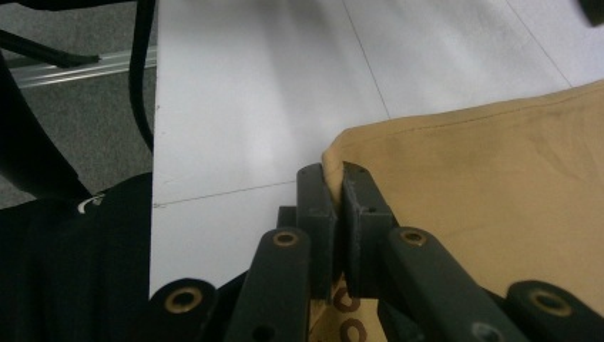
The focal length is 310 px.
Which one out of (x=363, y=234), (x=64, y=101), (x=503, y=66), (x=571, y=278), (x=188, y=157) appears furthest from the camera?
(x=64, y=101)

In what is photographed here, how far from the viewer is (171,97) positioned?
14.8cm

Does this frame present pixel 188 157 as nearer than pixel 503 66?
Yes

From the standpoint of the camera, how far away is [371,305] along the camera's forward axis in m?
0.087

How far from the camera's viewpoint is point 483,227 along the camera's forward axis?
0.323 ft

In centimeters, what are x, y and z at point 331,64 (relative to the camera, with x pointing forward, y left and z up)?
(15.7, -1.5, 5.4)

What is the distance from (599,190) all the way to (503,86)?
0.066 meters

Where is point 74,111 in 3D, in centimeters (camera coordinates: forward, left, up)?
(92.5, 68.3, 17.6)

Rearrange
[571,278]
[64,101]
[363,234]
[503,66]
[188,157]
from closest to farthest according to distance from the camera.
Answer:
[363,234] → [571,278] → [188,157] → [503,66] → [64,101]

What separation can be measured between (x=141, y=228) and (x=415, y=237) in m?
0.192

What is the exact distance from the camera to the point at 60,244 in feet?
0.653

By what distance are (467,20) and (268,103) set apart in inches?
4.84

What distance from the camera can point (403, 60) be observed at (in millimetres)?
159

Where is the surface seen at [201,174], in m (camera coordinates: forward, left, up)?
(0.131, 0.042, -0.002)

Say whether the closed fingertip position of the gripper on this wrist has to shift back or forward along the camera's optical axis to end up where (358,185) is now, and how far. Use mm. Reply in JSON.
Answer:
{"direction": "back", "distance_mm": 25}

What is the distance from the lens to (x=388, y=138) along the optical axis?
0.383 feet

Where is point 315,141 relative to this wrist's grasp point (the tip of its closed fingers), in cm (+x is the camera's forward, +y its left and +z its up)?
(2.5, 0.3, 1.9)

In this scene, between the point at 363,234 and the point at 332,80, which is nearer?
the point at 363,234

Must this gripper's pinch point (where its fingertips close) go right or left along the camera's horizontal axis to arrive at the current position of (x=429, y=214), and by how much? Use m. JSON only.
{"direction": "right", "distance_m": 0.033}

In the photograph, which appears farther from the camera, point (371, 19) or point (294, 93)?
point (371, 19)

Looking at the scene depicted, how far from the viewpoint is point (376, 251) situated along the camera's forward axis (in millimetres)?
75

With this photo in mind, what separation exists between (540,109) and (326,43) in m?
0.101

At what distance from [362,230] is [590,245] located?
0.338 ft

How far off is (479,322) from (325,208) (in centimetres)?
4.1

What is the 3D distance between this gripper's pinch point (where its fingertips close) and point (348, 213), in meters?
0.031

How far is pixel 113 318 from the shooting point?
17.8 cm

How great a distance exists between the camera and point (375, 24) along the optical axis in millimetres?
170
